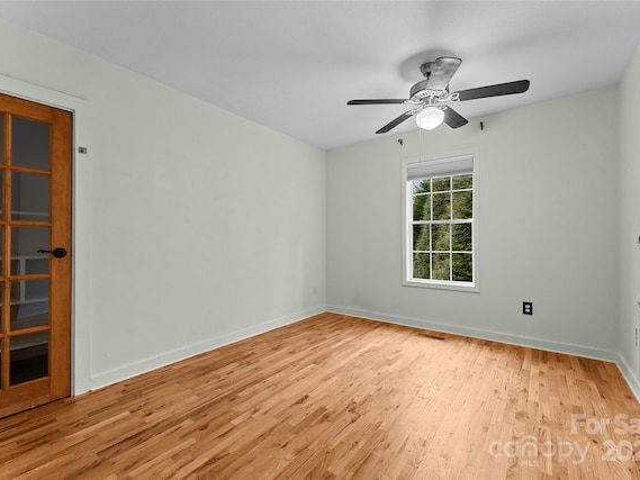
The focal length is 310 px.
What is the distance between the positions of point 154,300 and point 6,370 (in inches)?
40.4

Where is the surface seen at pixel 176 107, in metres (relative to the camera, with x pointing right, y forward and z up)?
(-1.41, 3.10, 1.30)

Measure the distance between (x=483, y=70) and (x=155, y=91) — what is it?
9.70 ft

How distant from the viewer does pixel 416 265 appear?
4.39 meters

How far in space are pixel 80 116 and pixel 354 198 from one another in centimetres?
336

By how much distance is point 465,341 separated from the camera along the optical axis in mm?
3579

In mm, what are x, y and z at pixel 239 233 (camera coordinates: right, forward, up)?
(-957, 3727, 79)

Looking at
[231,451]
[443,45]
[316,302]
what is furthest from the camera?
[316,302]

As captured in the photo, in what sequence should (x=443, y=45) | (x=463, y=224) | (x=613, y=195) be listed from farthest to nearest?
1. (x=463, y=224)
2. (x=613, y=195)
3. (x=443, y=45)

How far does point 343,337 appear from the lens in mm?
3750

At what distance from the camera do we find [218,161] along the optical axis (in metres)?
3.49

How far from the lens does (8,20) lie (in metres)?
2.15

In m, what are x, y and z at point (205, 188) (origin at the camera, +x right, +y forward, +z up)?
(-1.22, 3.36, 0.55)

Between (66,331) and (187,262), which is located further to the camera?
(187,262)

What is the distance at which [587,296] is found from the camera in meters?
3.08

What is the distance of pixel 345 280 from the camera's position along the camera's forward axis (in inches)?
193

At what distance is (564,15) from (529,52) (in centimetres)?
41

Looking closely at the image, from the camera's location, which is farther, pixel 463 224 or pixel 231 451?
pixel 463 224

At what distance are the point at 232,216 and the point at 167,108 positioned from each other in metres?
1.25

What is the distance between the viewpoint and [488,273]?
11.9ft

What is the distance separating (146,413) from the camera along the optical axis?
2158 mm

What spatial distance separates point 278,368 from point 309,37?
2742 millimetres

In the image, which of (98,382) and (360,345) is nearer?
(98,382)
